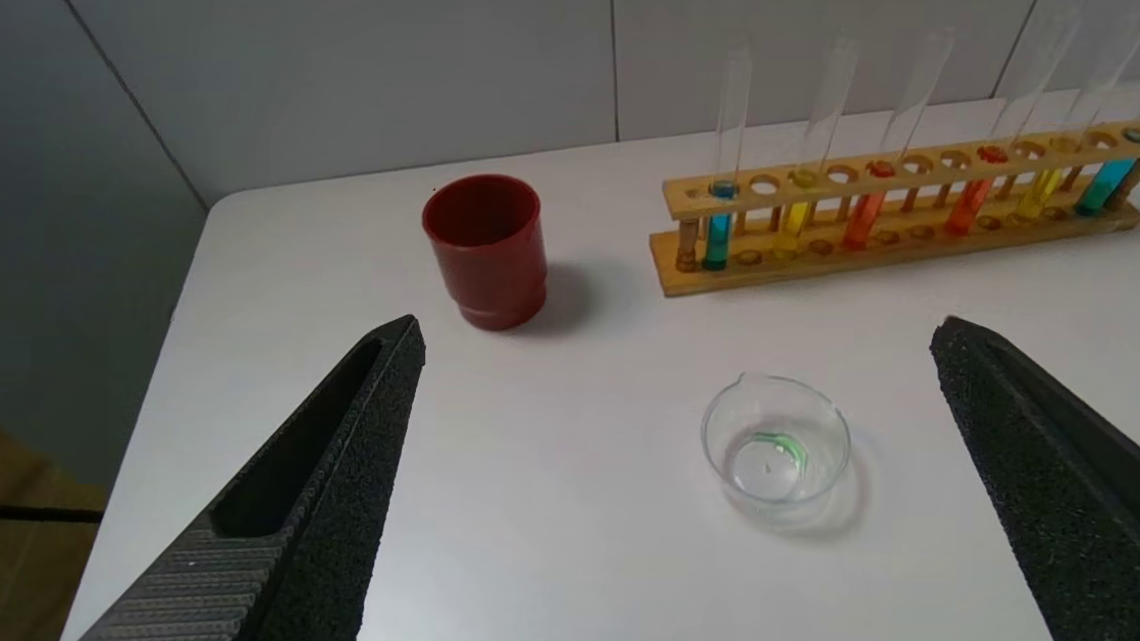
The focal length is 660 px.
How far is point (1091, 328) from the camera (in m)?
0.49
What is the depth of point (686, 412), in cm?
45.4
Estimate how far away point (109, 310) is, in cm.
72.9
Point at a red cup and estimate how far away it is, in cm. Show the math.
Location: (483, 210)
Endpoints: (467, 177), (522, 322)
Apparent size = √((522 - 467)² + (322 - 177)²) = 155 px
Real size ≈ 11.2 cm
Depth = focal length × real size / apparent size = 660 × 11.2 / 155 = 47.7 cm
